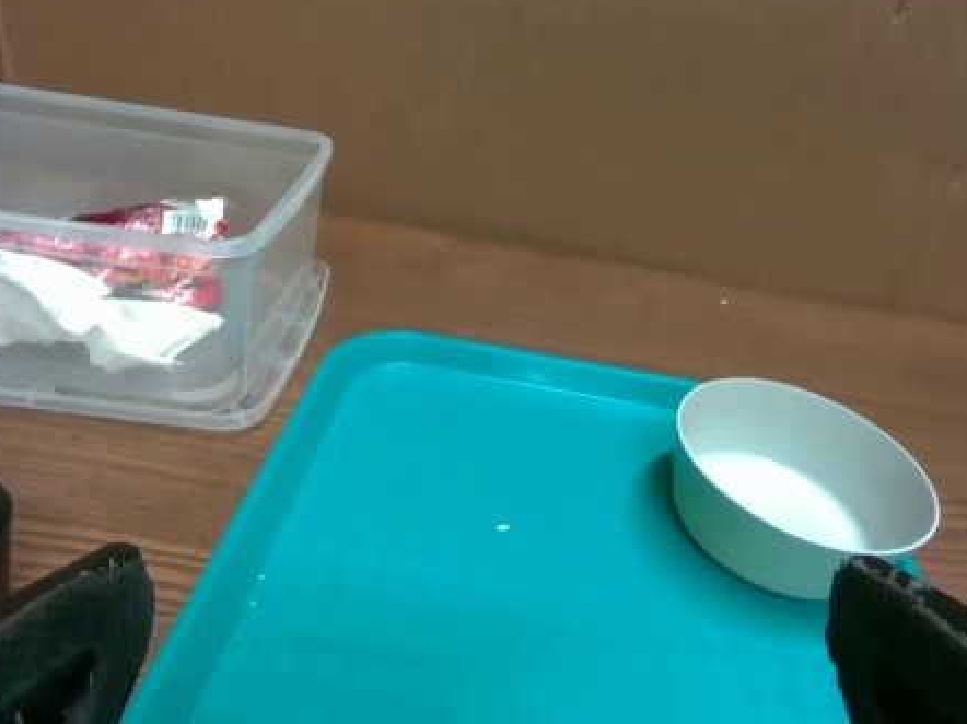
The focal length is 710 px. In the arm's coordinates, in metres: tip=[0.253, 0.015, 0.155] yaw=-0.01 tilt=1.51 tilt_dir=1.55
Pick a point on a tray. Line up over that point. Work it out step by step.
Tray: pixel (460, 578)
Going straight down, the gripper lands: below the image
Gap right in the image ≈ 0.013 m
Gap up in the image ≈ 0.141 m
Image right, in the arm's axes = (cos(yaw), sin(yaw)) = (cos(-0.01), sin(-0.01)) = (1.000, -0.010)
Image up, in the arm's axes = (-sin(yaw), cos(yaw)) = (0.010, 1.000)
Move = gap right × image right + gap up × image up = 0.013 × (1.000, -0.010) + 0.141 × (0.010, 1.000) = (0.014, 0.141) m
Target = tip + move = (0.253, 0.015) + (0.014, 0.141) = (0.267, 0.156) m
Length of the move = √(0.014² + 0.141²) = 0.142 m
Already lined up (within 0.02 m)? 0.142 ≥ 0.02, so no
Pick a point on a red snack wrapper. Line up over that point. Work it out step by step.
Red snack wrapper: pixel (145, 274)
Going straight down, the gripper lands: below the image
Gap right in the image ≈ -0.146 m
Gap up in the image ≈ 0.224 m
Image right, in the arm's axes = (cos(yaw), sin(yaw)) = (cos(-0.01), sin(-0.01)) = (1.000, -0.010)
Image up, in the arm's axes = (-sin(yaw), cos(yaw)) = (0.010, 1.000)
Move = gap right × image right + gap up × image up = -0.146 × (1.000, -0.010) + 0.224 × (0.010, 1.000) = (-0.144, 0.225) m
Target = tip + move = (0.253, 0.015) + (-0.144, 0.225) = (0.109, 0.240) m
Length of the move = √((-0.144)² + 0.225²) = 0.267 m
Already lined up (within 0.02 m)? 0.267 ≥ 0.02, so no
